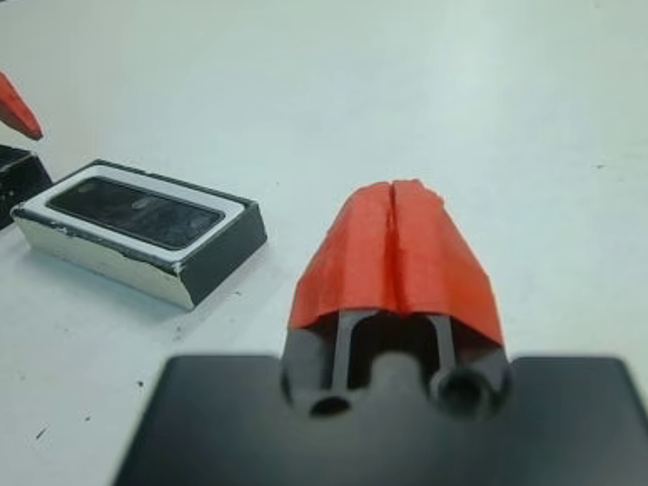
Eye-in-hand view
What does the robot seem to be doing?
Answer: It isn't certain from one photo, but it may be getting ready to pick up or move a box, as the gripper is closed and empty near one.
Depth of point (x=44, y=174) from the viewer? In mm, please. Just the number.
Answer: 285
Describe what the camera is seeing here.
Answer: A gripper with red-covered fingertips and a dark base reaches over a plain, pale surface. To the left is a box with worn edges and a phone-like picture or panel on top, beside part of another dark object. A bit of something red pokes in at the left edge, and a few small dark specks are scattered on the surface.
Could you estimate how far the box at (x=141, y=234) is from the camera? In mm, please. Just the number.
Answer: 214
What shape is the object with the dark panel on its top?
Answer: It is a flat rectangular block with straight sides.
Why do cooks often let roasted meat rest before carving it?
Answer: Resting helps the meat hold on to its juices, so less runs out when it is cut.
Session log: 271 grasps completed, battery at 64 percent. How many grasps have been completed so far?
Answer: The log says 271 grasps have been completed.
